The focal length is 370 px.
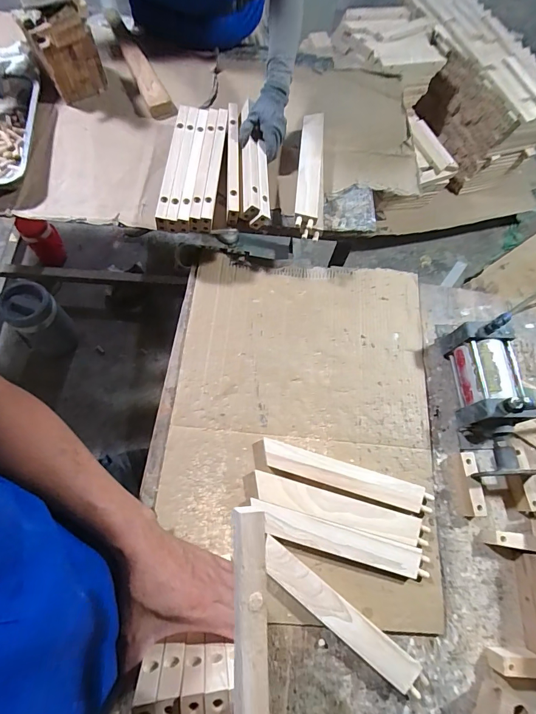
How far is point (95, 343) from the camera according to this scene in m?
1.431

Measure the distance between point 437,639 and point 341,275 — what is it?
66.9cm

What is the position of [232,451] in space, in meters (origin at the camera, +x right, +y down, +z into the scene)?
(-0.063, 0.167, 0.653)

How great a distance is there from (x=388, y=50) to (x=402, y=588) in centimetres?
178.2

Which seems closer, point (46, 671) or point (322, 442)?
point (46, 671)

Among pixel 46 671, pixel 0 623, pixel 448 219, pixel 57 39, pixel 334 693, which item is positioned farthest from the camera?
pixel 448 219

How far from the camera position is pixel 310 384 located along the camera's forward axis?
0.712m

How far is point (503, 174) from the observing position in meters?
1.620

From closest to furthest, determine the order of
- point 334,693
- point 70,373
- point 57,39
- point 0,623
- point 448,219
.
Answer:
point 0,623
point 334,693
point 57,39
point 70,373
point 448,219

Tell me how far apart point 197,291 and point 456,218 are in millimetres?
1456

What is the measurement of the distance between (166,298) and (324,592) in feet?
3.850

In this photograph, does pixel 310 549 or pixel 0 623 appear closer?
pixel 0 623

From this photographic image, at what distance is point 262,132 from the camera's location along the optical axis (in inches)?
29.08

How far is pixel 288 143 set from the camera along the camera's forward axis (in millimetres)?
809

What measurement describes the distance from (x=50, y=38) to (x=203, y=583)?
0.918 m

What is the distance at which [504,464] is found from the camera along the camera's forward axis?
24.89 inches

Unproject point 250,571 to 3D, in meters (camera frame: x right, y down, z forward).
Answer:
(-0.012, 0.151, 0.260)

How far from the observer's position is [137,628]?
1.164 ft

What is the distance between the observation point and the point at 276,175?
0.780 m

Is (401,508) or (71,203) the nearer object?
(401,508)

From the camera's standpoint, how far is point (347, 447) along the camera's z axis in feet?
2.212

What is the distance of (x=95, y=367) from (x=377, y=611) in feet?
4.037

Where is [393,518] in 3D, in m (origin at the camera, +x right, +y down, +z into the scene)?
(0.209, 0.270, 0.618)
